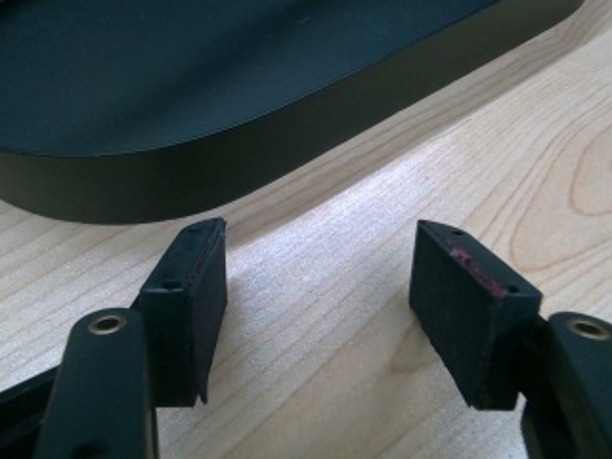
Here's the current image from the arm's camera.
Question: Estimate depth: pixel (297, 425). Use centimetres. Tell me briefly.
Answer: The depth is 9.3 cm.

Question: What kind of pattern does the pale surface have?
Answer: It has a wood grain pattern with curving, flowing lines.

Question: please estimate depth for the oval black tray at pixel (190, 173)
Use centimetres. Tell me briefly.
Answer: Maybe 10.4 cm.

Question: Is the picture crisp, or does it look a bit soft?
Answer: A bit soft and grainy

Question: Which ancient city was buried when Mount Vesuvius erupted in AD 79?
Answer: Pompeii

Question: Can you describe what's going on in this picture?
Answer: Two black gripper fingers are held open above a pale wooden surface, with nothing between them. Behind them is part of a dark, tray-like object with a rounded corner.

